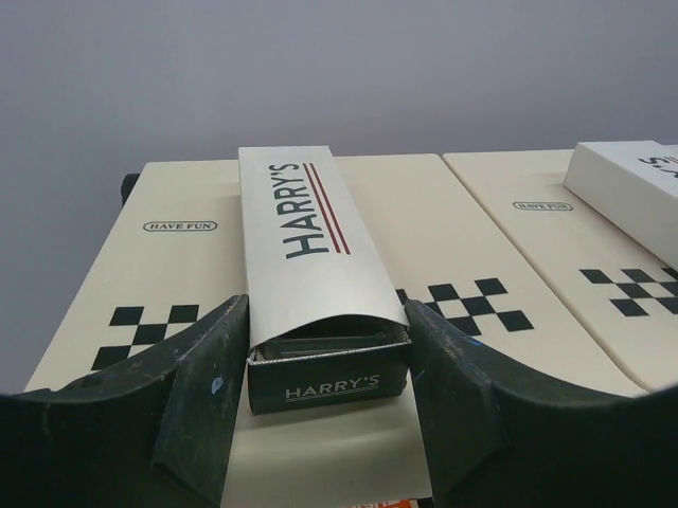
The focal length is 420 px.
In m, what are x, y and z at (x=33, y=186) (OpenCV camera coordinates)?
(-0.228, -0.054, 0.315)

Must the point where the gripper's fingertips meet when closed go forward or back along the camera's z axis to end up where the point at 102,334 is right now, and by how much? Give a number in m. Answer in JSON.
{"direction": "forward", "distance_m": 0.023}

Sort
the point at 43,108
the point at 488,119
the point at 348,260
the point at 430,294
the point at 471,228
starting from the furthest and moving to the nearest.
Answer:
the point at 488,119 → the point at 43,108 → the point at 471,228 → the point at 430,294 → the point at 348,260

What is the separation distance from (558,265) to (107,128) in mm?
319

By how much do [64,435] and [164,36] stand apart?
30.8cm

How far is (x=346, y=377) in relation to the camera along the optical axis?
0.428ft

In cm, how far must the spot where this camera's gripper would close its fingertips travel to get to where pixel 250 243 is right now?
4.3

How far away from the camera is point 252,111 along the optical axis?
32.8cm

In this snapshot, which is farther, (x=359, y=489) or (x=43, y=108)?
(x=43, y=108)

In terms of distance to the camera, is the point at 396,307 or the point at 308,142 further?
the point at 308,142

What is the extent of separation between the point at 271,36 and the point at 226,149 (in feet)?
0.304

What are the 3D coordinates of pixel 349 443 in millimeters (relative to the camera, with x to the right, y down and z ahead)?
(6, 59, 130)

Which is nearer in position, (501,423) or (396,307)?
(501,423)

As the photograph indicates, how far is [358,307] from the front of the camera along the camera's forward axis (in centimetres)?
13.4

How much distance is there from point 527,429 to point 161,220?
0.768 ft

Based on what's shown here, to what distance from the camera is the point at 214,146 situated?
336mm

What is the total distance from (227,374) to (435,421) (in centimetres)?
5.7

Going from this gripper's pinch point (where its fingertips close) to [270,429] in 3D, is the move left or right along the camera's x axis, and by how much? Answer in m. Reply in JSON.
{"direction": "left", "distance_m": 0.018}

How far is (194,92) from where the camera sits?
311 millimetres

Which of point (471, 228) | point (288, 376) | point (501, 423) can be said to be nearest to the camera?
point (501, 423)

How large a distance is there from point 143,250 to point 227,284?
56mm

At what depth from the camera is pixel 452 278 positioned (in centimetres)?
20.9

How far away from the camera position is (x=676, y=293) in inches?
7.98

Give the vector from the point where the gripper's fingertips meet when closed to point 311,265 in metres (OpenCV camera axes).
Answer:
(-0.005, -0.015, 0.002)

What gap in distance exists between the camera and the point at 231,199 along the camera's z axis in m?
0.273

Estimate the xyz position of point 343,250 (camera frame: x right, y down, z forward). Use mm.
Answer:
(5, -3, 163)

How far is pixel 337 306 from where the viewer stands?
13.3 centimetres
